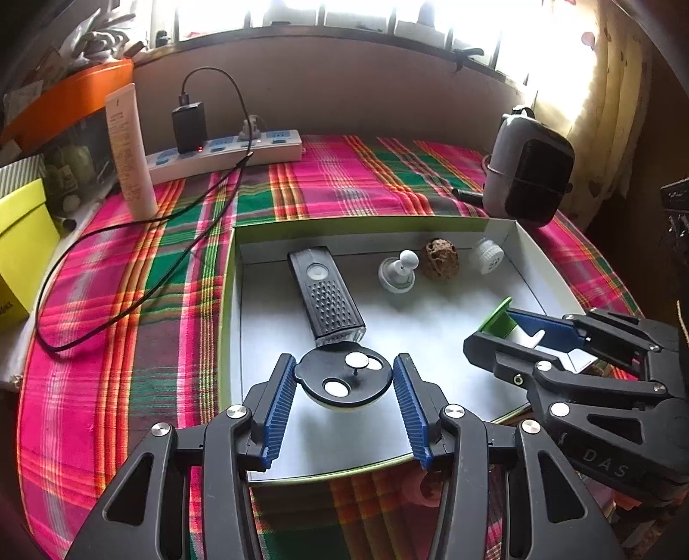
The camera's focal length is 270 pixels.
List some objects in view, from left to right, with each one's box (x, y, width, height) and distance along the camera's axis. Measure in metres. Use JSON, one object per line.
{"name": "white power strip", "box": [146, 130, 156, 54], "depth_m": 0.289}
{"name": "black plastic device", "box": [172, 102, 36, 52], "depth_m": 0.245}
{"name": "black power adapter", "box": [172, 66, 81, 89], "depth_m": 0.245}
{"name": "shallow white box", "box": [218, 216, 365, 267], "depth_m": 0.155}
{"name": "black plastic device", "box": [289, 246, 77, 101], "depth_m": 0.135}
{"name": "white plastic knob", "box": [378, 250, 41, 44], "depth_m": 0.166}
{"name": "white plastic cap", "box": [470, 239, 34, 36], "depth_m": 0.185}

